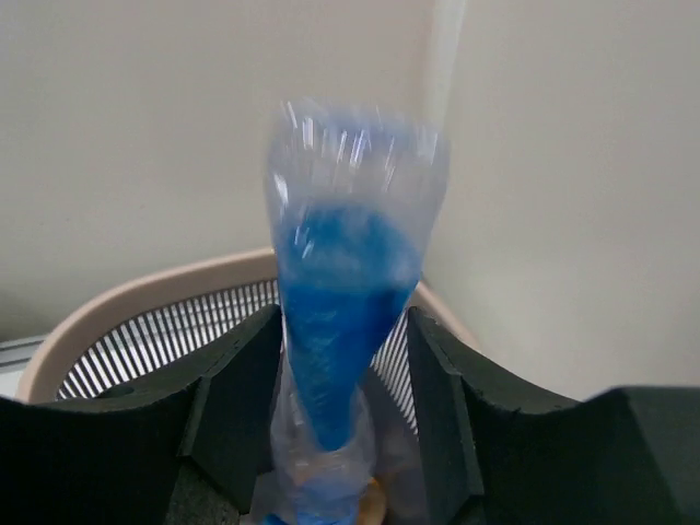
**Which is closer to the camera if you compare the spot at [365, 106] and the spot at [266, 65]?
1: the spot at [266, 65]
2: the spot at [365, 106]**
1: the spot at [266, 65]

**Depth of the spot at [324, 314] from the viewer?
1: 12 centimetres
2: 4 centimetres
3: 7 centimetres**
1: 12 centimetres

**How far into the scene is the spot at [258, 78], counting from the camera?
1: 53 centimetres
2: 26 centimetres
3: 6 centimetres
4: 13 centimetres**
1: 53 centimetres

